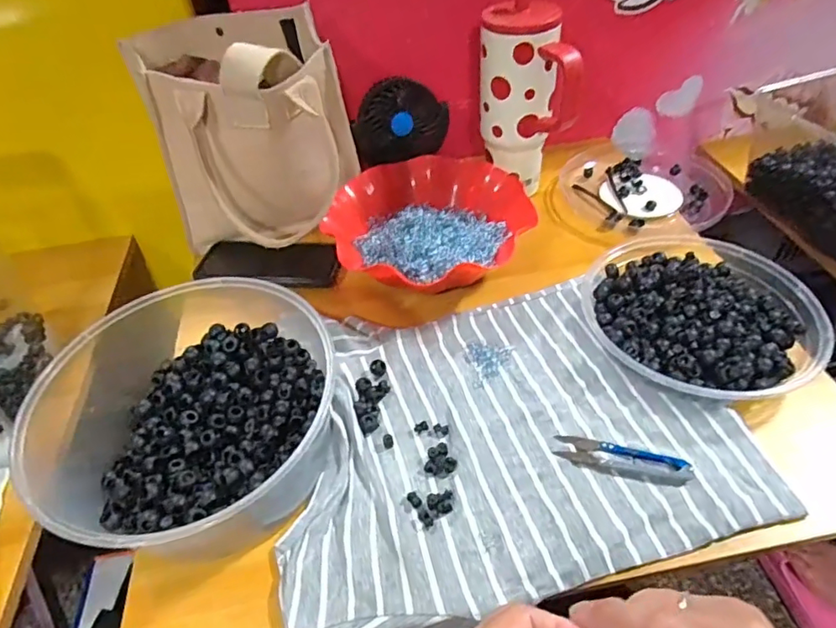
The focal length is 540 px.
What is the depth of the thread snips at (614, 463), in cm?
42.7
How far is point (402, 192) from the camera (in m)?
0.58
